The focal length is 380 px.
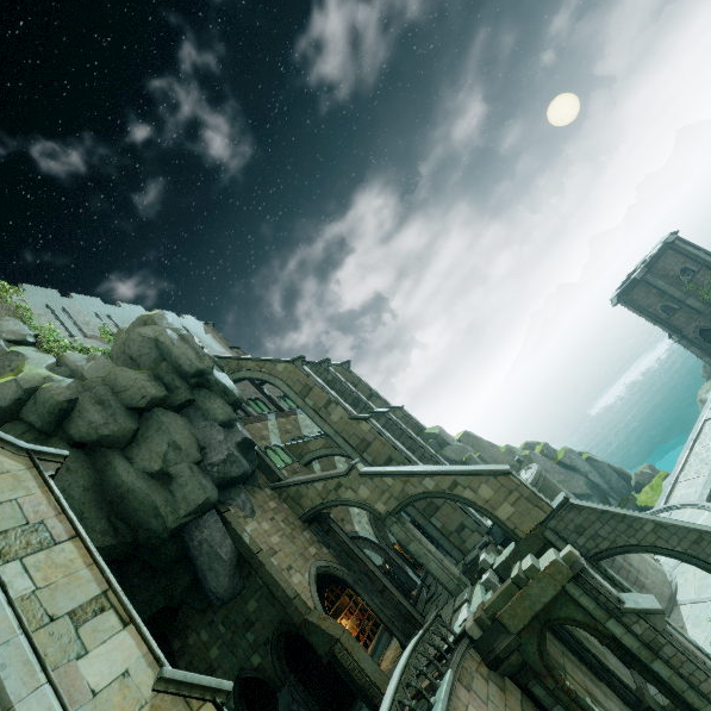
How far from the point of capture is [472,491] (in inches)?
703

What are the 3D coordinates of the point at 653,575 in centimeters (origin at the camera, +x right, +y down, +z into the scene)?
(1522, 1129, 2009)

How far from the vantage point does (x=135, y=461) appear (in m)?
17.3

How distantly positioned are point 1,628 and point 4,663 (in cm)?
53

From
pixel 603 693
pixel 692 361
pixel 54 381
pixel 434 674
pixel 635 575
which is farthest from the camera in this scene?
pixel 692 361

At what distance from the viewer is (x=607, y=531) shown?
15.9 metres

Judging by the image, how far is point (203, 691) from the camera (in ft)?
22.9

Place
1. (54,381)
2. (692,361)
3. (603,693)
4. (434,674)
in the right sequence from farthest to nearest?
(692,361) > (54,381) > (603,693) > (434,674)

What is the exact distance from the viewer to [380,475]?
764 inches

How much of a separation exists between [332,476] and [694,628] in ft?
56.5

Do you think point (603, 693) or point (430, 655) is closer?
point (430, 655)

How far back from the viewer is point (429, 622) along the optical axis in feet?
44.8

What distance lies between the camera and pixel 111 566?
1694 centimetres

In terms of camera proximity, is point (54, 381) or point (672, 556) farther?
point (54, 381)

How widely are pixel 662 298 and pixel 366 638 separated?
33.6 meters

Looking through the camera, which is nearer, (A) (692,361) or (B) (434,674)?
(B) (434,674)

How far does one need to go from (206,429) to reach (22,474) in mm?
11572

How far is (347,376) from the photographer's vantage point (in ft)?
112

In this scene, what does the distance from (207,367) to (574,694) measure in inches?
795

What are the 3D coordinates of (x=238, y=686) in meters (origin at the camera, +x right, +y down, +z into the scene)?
(-5.22, 14.72, 17.18)

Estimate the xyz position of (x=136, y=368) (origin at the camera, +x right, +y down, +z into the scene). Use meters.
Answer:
(-12.56, 0.76, 21.57)

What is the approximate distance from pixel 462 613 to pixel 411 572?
8.93 meters

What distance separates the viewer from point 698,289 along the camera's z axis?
3026 centimetres
